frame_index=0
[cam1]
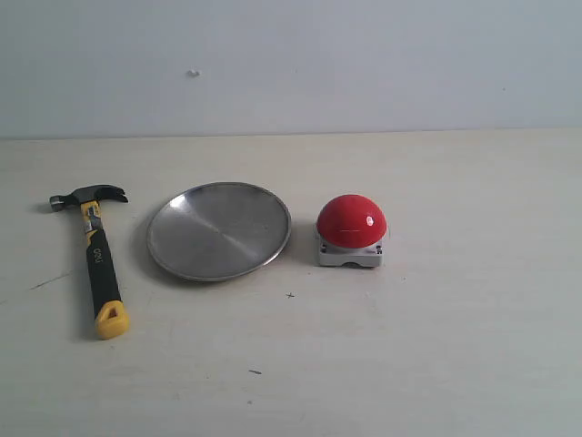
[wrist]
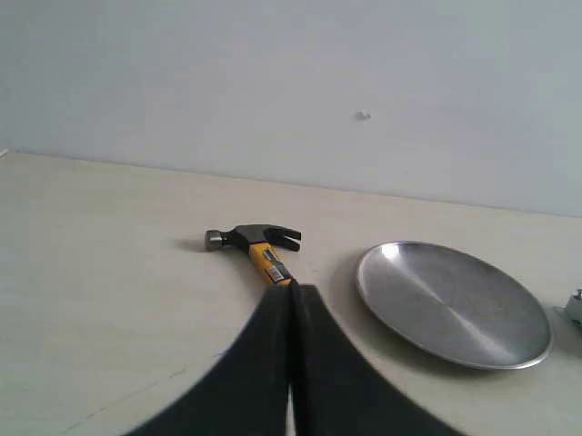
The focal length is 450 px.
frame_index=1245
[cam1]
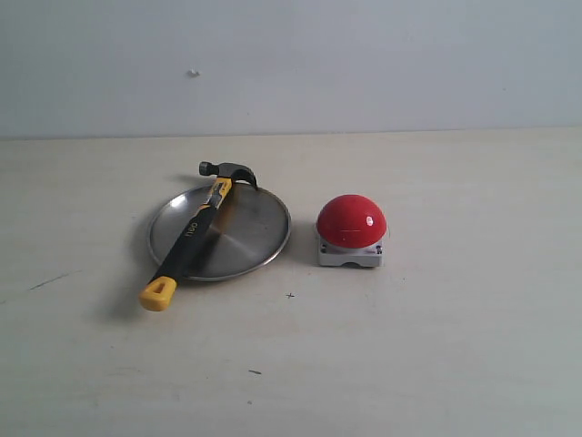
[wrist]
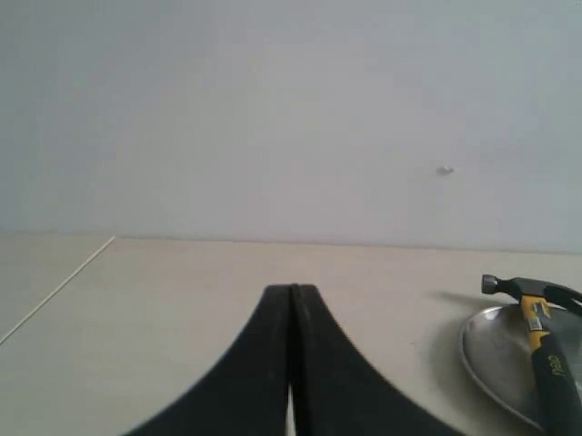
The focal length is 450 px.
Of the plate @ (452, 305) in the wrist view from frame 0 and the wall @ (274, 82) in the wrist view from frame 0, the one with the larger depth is the wall.
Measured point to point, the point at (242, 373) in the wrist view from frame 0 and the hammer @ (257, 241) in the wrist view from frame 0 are 0.423 m apart.
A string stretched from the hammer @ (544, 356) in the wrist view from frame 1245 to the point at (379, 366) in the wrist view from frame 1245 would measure 0.149 m.
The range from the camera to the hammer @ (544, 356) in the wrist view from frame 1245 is 0.404 m.
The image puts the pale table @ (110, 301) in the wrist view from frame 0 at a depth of 0.417 m.
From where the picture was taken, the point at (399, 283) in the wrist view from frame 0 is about 0.499 m away.
